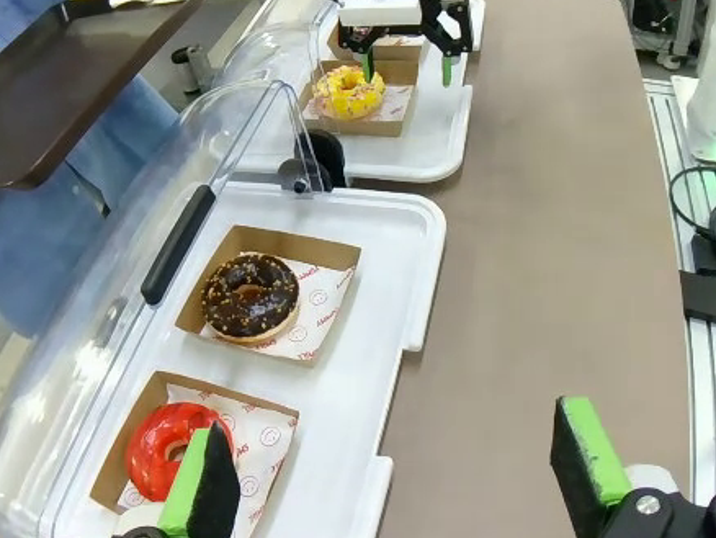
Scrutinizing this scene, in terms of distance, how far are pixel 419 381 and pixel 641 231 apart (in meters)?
0.291

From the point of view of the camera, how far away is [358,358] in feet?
1.693

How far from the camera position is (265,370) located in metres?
0.518

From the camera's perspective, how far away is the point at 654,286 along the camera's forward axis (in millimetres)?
531

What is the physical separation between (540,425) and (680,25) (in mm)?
2402

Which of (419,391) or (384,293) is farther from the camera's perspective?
(384,293)

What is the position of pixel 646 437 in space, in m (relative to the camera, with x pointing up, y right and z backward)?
(-0.141, 0.241, -0.442)

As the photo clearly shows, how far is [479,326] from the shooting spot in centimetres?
52.9

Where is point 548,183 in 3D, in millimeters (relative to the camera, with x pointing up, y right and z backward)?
(93, 212, -632)

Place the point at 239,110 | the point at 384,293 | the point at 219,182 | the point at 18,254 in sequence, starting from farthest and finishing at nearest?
the point at 18,254 → the point at 384,293 → the point at 239,110 → the point at 219,182

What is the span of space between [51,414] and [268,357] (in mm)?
234

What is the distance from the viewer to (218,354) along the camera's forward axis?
53.1 cm

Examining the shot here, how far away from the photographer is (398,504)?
436 mm

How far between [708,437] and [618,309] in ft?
0.711

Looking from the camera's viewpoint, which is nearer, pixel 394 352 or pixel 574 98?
pixel 394 352

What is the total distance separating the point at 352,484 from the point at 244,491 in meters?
0.086

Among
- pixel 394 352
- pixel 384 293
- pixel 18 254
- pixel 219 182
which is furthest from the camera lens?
pixel 18 254

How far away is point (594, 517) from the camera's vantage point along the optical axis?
9.7 centimetres

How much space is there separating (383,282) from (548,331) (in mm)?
162

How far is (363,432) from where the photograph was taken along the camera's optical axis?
1.549ft

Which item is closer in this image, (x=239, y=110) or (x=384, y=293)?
(x=239, y=110)

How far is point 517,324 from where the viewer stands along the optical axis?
52.6 cm

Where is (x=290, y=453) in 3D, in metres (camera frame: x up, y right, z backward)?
(-0.151, -0.054, -0.465)
